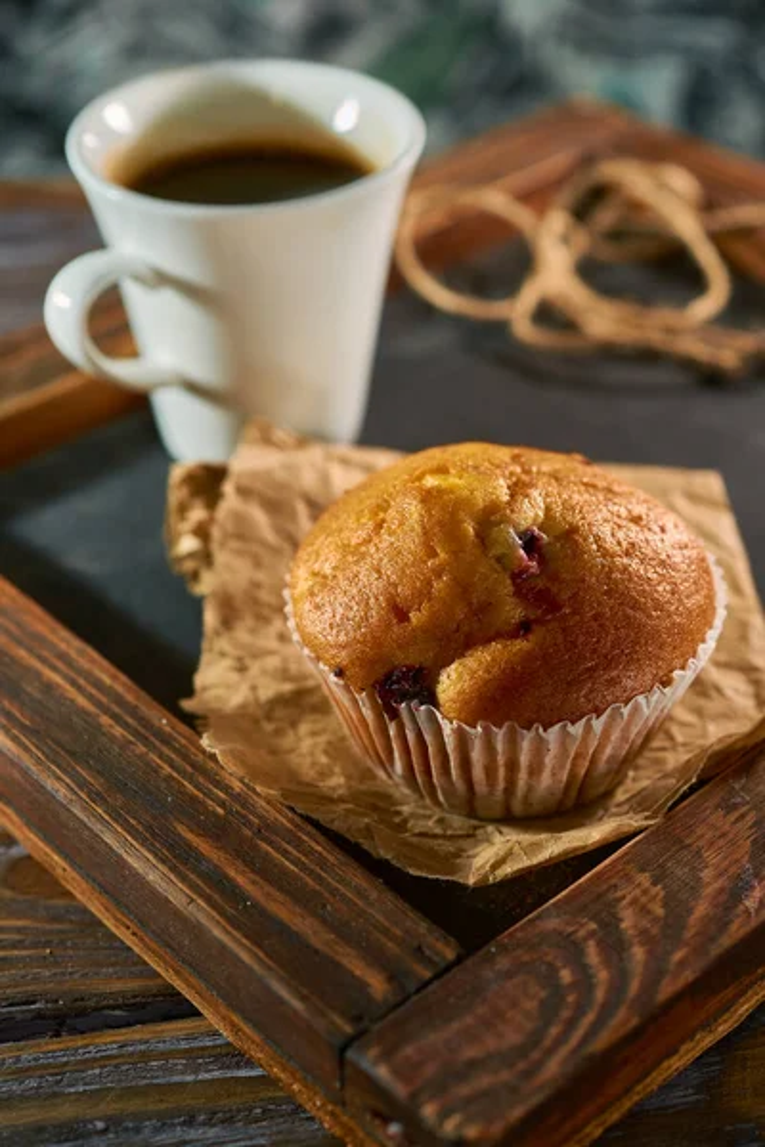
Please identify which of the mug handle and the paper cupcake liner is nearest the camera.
The paper cupcake liner.
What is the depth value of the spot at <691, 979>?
~0.309 m.
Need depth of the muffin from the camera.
~0.341 m.
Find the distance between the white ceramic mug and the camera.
~0.400 m.
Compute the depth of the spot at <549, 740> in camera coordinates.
~0.343 m.
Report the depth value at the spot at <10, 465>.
~0.446 m.
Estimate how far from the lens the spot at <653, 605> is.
~0.346 m.
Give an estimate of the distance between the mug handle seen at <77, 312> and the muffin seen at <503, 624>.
~0.116 m.
